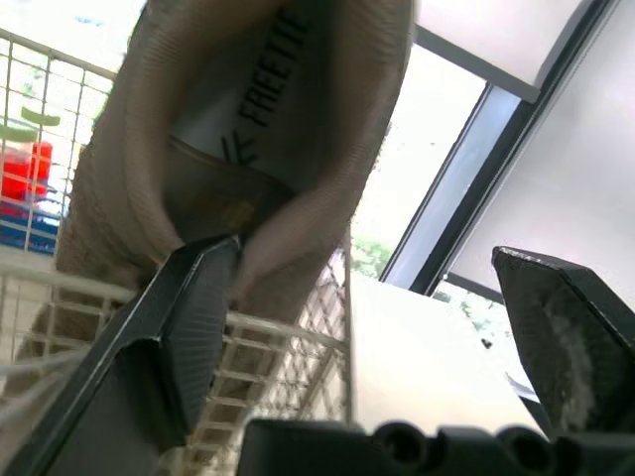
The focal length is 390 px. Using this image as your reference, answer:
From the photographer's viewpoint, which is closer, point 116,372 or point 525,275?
point 116,372

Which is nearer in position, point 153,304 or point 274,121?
point 153,304

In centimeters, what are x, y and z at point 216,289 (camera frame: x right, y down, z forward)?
(-2.2, 1.1, 8.3)

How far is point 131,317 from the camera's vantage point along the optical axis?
0.204 feet

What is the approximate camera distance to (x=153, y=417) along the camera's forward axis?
0.212ft

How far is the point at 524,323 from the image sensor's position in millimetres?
84

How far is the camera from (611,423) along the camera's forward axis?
6.1 centimetres

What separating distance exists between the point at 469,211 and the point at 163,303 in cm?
77.4

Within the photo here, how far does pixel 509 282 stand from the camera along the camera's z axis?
0.091 meters

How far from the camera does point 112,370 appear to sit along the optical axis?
5.5cm

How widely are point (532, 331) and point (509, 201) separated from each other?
0.778m

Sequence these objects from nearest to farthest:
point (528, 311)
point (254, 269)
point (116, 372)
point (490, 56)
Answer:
1. point (116, 372)
2. point (528, 311)
3. point (254, 269)
4. point (490, 56)

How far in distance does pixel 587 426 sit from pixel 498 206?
0.787 meters

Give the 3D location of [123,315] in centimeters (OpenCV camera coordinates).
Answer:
(-3.2, 1.3, 6.3)

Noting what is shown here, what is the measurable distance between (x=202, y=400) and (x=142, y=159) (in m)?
0.061

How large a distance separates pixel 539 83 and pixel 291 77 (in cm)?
74.8

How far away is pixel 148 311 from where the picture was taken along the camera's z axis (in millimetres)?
63

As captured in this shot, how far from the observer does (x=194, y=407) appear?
7.1 centimetres

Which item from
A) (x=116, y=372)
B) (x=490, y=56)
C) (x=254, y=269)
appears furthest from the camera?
(x=490, y=56)

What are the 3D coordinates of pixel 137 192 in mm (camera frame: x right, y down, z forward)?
(-45, -11, 95)

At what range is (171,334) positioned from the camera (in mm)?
61

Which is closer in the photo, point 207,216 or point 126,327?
point 126,327
